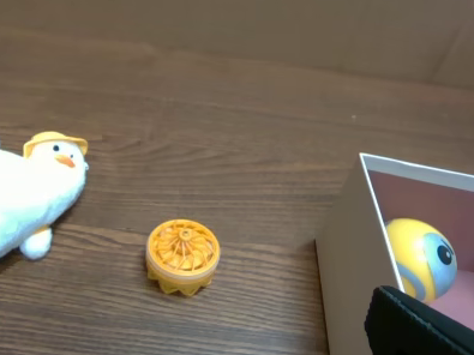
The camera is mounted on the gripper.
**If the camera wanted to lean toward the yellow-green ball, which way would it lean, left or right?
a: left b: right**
b

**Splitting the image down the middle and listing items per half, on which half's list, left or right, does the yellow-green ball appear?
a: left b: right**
b

